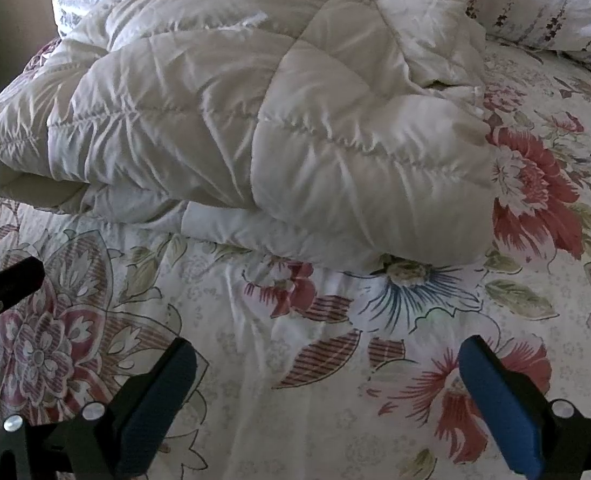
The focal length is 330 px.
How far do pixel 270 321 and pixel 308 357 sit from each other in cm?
2.2

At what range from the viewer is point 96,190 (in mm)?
147

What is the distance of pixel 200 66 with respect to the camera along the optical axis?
8.8 centimetres

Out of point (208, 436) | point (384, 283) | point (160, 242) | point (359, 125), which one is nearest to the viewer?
point (359, 125)

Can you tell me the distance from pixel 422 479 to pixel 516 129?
23.1 centimetres

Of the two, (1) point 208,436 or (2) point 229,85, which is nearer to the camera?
(2) point 229,85

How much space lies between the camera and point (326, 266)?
0.14 meters

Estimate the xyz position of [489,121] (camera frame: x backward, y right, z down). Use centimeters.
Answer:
(-19.9, 13.9, -8.8)

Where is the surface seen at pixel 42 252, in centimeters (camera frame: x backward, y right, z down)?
(-16.8, -16.5, 0.6)

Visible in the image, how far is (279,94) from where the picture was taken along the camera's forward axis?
0.286 ft

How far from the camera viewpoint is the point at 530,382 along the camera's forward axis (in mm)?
70

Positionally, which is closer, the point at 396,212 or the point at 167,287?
the point at 396,212

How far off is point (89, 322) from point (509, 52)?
0.44 m

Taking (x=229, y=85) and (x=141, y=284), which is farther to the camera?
(x=141, y=284)

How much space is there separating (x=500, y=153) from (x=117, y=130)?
8.30 inches

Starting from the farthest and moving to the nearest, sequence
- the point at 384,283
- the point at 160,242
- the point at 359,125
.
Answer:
the point at 160,242 → the point at 384,283 → the point at 359,125

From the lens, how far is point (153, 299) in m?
0.15

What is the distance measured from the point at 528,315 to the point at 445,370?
0.05m

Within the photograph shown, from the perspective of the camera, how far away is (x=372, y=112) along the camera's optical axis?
0.296ft

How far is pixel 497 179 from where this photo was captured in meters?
0.17

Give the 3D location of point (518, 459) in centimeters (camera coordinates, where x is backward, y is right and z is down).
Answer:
(-5.5, 5.4, 5.5)

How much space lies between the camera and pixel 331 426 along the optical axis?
0.11 metres

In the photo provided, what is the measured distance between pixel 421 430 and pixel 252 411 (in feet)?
0.22
